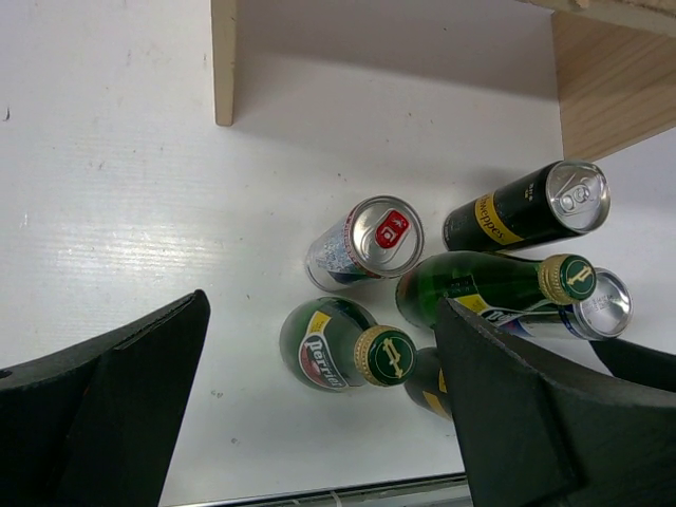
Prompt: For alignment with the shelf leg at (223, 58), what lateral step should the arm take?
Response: 0.07 meters to the left

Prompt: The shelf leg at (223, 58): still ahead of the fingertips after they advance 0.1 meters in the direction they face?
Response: yes

